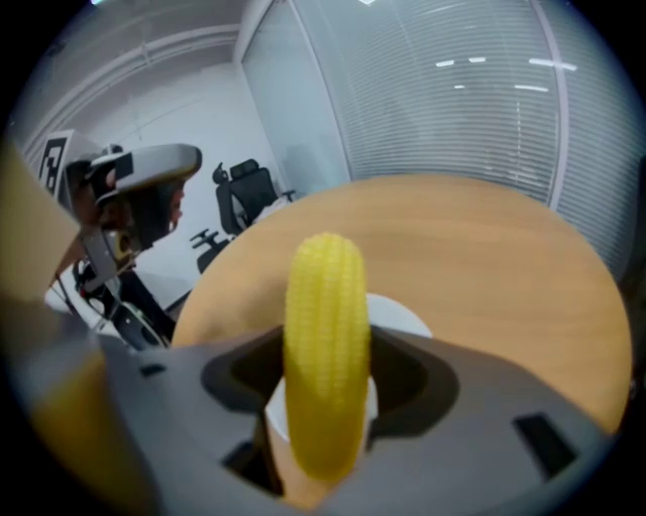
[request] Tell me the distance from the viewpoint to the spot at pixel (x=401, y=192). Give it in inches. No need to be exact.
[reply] 17
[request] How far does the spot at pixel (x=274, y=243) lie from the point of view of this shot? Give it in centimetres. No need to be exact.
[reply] 37
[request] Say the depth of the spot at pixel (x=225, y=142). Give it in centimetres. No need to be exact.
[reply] 136
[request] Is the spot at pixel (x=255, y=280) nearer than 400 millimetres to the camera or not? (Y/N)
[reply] Y
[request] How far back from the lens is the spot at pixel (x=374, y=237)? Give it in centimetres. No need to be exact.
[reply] 27
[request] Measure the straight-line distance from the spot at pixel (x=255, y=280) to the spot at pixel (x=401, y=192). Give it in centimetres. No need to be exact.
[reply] 47
